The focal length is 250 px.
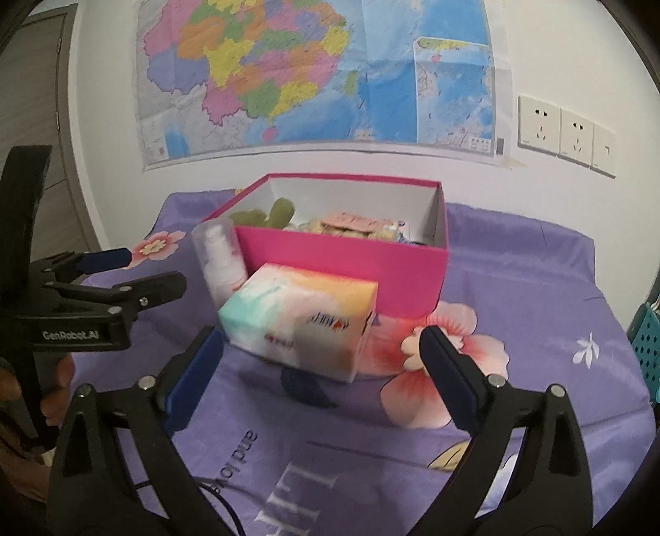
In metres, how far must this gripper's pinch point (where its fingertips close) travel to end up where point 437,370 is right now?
0.06

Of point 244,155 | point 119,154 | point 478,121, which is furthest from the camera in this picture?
point 119,154

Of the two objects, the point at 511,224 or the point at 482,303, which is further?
the point at 511,224

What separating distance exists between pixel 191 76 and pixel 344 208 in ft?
1.61

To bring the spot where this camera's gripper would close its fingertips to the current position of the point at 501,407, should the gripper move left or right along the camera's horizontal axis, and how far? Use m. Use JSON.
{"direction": "right", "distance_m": 0.050}

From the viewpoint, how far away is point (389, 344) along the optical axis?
0.23 m

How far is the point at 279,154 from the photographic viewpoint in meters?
0.47

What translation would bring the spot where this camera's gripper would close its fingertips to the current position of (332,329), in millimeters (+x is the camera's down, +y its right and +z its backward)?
(16, 8, -58)

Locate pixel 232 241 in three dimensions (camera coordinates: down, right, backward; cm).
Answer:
(-1.8, -8.7, -24.0)

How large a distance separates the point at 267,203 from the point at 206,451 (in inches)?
14.83

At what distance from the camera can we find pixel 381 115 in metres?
0.36

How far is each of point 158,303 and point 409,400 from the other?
7.68 inches

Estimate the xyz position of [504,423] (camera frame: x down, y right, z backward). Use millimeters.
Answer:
(43, 48, -43)

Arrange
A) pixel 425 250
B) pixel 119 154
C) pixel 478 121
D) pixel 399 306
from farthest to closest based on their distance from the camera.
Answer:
pixel 119 154 → pixel 478 121 → pixel 399 306 → pixel 425 250

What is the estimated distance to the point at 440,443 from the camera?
13.4cm

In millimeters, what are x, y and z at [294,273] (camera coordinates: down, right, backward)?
(13, -26, -250)

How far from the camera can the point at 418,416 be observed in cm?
15.8

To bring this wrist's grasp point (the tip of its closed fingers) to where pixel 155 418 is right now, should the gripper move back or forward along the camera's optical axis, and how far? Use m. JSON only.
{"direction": "back", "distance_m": 0.082}

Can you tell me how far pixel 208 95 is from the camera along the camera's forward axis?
0.44 metres

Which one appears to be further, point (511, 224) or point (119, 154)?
point (119, 154)

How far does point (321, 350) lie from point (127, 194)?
3.302ft

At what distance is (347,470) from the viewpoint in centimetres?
13.2

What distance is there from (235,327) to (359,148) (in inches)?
13.67

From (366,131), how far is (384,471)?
0.45m

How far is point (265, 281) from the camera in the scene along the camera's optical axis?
23.9 centimetres

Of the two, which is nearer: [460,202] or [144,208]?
[460,202]

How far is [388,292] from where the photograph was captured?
244 millimetres
